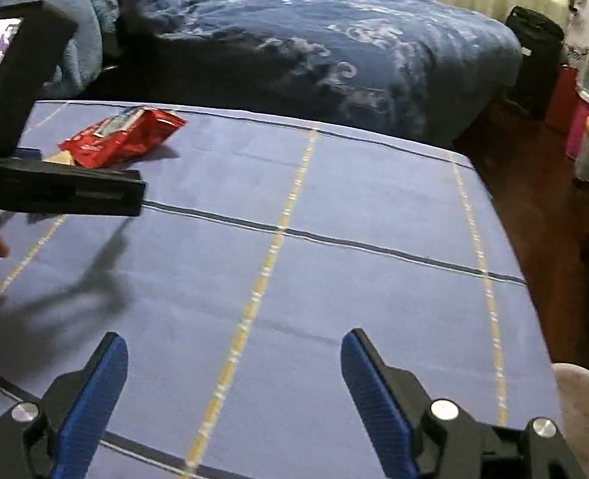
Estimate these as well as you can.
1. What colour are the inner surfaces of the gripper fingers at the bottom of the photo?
The inner surfaces of the gripper fingers are blue.
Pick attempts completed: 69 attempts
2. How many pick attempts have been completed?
A total of 69 pick attempts have been completed.
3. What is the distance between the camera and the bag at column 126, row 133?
28.5 centimetres
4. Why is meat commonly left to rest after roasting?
Meat is commonly rested after roasting so that it retains more of its juices when it is carved.
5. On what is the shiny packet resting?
The shiny packet is resting on a flat surface covered with a cloth marked by crossing lines.
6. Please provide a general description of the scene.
A flat surface covered with a bluish-grey cloth bearing dark and yellow lines fills most of the view, with a shiny red packet near its far left side. Dark gripper parts with blue inner surfaces appear along the bottom edge, and another dark device extends in from the left. Behind the surface lies patterned blue bedding, with a dark reddish-brown floor visible to the right.
